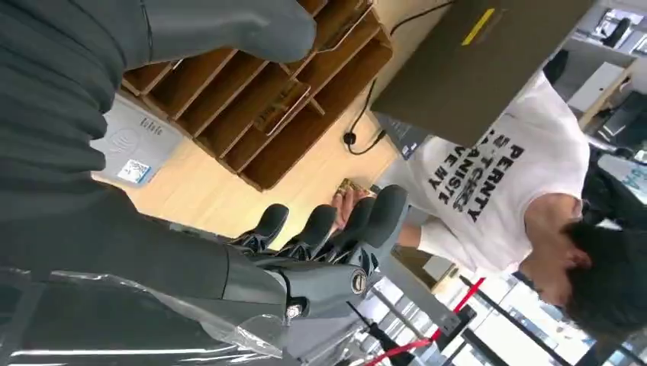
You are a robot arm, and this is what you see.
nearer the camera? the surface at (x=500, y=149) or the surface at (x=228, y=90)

surface at (x=228, y=90)

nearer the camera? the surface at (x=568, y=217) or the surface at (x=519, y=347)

surface at (x=568, y=217)

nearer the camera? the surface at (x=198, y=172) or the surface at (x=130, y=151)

surface at (x=130, y=151)

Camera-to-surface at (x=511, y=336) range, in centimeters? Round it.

322

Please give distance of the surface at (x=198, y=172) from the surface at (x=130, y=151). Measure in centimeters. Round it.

10

